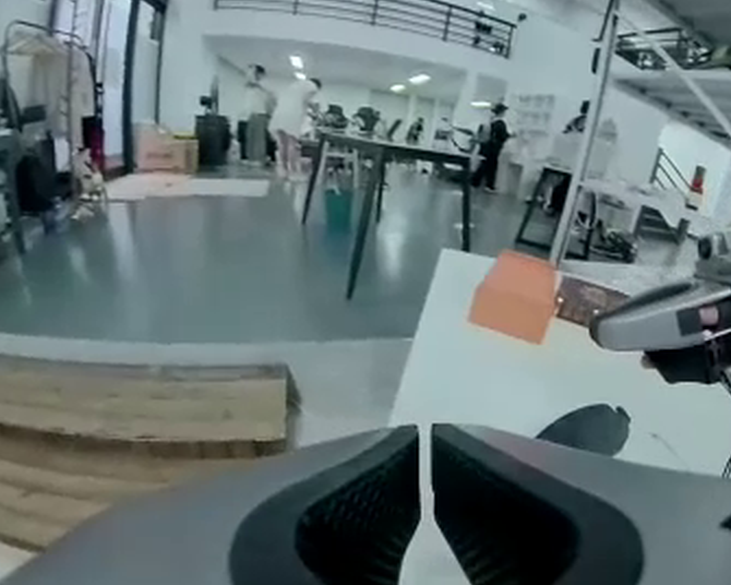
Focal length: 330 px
Point (262, 140) or point (579, 363), farther from camera? Given point (262, 140) and point (579, 363), the farther one from the lens is point (262, 140).
Point (116, 151) or point (522, 269), farther from camera? Given point (116, 151) and point (522, 269), the farther one from the lens is point (116, 151).
Point (548, 409) or point (529, 335), farther from camera? Given point (548, 409) and point (529, 335), the farther one from the lens is point (529, 335).
distance camera point (313, 326)
Answer in inches. The depth of point (313, 326) is 54.0 inches.
Give me the direct distance from point (522, 269) to point (262, 140). Answer in inches. The segment joining point (522, 269) and point (262, 140) has a length of 204.5 inches.
How far from point (529, 335) is point (116, 151)? Answer in inches. Going straight from point (116, 151) to point (529, 335) covers 182.2 inches.
Straight-line distance, point (313, 326) to point (579, 363)? Answer in inches. Measured in 3D, the distance from point (313, 326) to point (579, 363) is 41.6 inches.
